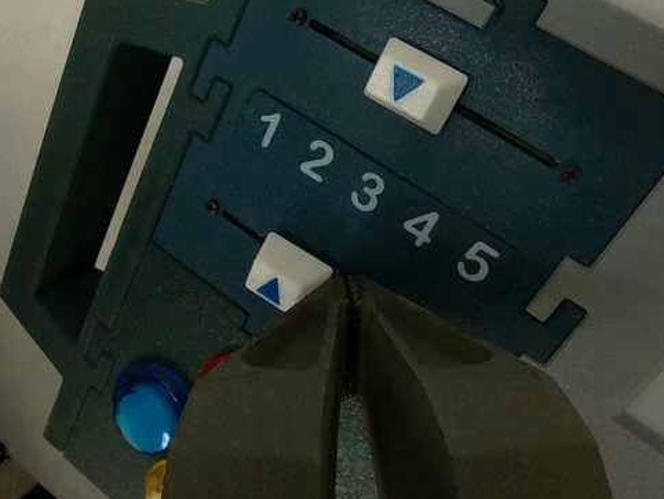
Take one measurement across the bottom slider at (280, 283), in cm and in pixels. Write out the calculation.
Real span: about 1.6 cm
Edges: (268, 303), (302, 250)
Apparent span = sqrt((302 - 268)^2 + (303 - 250)^2) = 63 px
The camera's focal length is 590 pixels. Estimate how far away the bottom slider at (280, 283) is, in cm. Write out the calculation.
Depth = focal length * real span / apparent span = 590 * 1.6 / 63 = 15.0 cm
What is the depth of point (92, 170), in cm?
18.7
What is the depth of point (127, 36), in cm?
16.1
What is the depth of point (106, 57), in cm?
16.6
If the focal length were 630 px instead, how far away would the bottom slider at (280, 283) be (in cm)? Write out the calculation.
Depth = focal length * real span / apparent span = 630 * 1.6 / 63 = 16.0 cm
